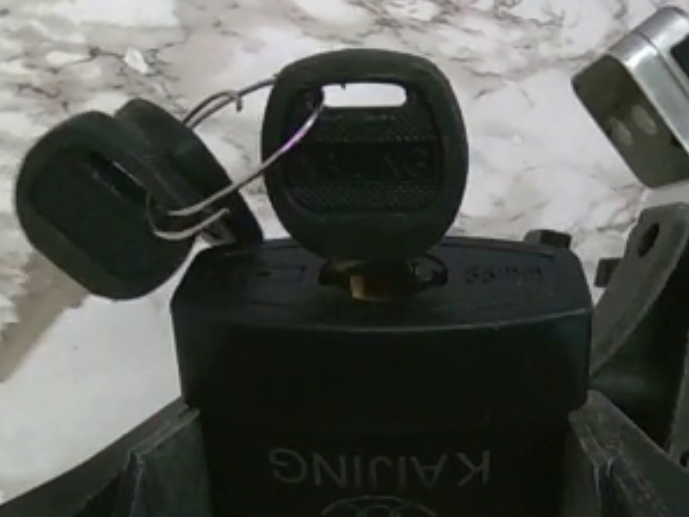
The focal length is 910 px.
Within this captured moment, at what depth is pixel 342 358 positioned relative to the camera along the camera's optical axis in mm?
118

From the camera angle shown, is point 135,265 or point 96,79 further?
point 96,79

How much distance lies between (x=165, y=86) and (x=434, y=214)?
29.3 centimetres

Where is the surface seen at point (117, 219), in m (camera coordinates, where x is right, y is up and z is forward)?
(-0.037, 0.006, 0.154)

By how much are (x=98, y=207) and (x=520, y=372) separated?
0.252 feet

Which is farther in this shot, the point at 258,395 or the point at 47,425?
the point at 47,425

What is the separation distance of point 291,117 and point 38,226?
61 millimetres

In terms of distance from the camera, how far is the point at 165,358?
13.75 inches

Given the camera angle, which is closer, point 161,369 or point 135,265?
point 135,265

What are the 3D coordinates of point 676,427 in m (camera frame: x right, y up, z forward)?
(0.064, -0.033, 0.170)

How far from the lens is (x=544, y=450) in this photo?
12.4 centimetres

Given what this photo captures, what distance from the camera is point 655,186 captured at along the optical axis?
243 mm

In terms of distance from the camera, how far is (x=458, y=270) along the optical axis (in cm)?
12.8

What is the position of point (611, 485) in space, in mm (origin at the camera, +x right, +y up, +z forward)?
(30, -26, 100)

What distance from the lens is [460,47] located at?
0.473 meters

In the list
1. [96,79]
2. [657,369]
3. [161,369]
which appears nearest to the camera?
[657,369]

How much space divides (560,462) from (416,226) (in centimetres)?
4.0

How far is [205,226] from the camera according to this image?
0.136 metres

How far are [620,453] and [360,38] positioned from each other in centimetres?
36.3

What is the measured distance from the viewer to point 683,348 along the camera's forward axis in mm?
173

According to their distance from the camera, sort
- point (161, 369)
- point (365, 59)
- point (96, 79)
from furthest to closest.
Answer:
point (96, 79)
point (161, 369)
point (365, 59)

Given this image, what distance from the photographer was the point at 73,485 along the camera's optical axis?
0.103m
